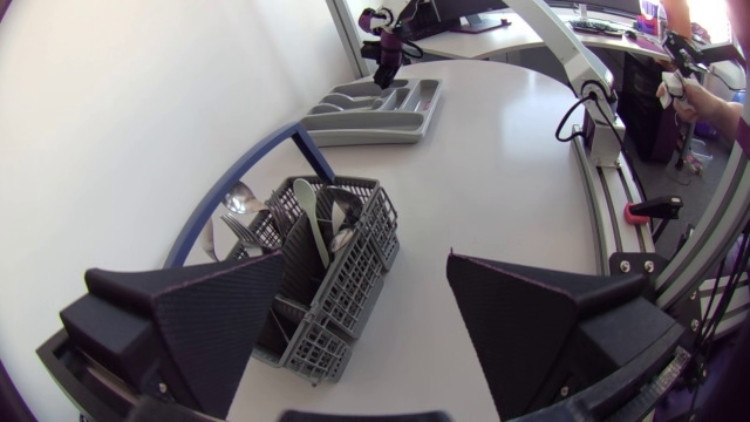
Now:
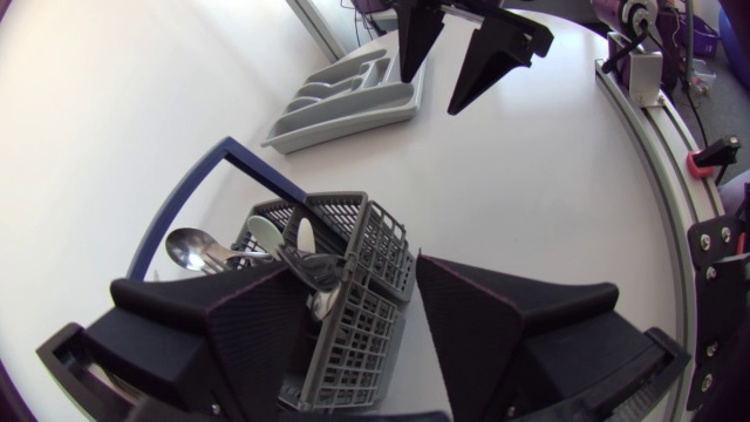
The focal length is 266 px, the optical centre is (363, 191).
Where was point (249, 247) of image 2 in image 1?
[277, 207]
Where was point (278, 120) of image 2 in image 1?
[302, 118]
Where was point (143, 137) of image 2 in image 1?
[179, 101]
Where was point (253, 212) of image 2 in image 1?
[286, 182]
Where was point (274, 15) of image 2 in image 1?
[315, 25]
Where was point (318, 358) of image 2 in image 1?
[330, 274]
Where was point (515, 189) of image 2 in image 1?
[481, 208]
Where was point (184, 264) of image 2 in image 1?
[230, 206]
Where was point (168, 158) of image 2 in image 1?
[196, 126]
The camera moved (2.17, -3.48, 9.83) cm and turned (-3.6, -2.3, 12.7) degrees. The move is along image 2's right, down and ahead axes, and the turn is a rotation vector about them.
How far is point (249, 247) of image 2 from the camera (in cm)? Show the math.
Same point in image 1: (277, 207)
Lens distortion: too large to triangulate
Depth by eye ≈ 25.4 cm
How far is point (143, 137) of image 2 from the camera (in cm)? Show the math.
Same point in image 1: (179, 101)
Lens distortion: too large to triangulate
Depth by eye ≈ 50.1 cm
